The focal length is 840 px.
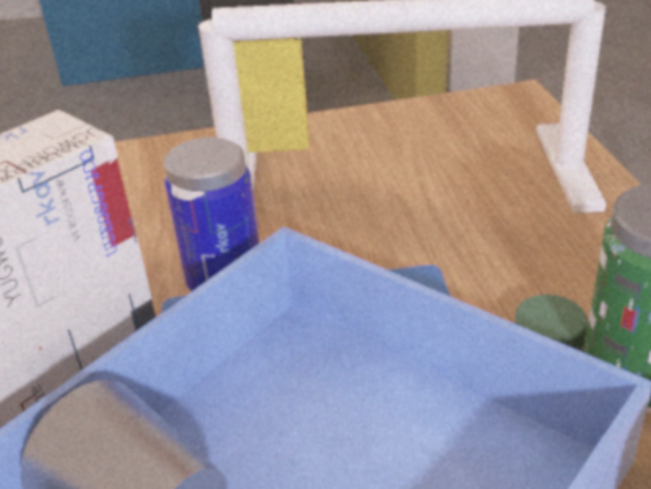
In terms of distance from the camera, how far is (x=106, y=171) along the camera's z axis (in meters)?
0.563

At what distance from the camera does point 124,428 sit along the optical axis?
490mm

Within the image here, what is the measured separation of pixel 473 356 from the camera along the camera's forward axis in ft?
1.922

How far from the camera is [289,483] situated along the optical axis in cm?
54.9

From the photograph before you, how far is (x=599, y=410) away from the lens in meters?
0.533

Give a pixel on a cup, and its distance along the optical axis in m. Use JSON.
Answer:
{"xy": [122, 475], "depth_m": 0.469}

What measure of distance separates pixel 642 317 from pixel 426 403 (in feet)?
0.533

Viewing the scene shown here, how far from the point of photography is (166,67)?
9.091ft

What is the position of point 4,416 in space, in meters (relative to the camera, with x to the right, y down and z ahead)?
(-0.215, 0.116, 0.574)

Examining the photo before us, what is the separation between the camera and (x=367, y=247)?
30.05 inches

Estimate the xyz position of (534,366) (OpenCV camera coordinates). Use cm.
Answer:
(14.0, 8.1, 55.1)

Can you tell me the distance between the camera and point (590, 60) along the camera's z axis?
0.769m

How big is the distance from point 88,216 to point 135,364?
10.3cm
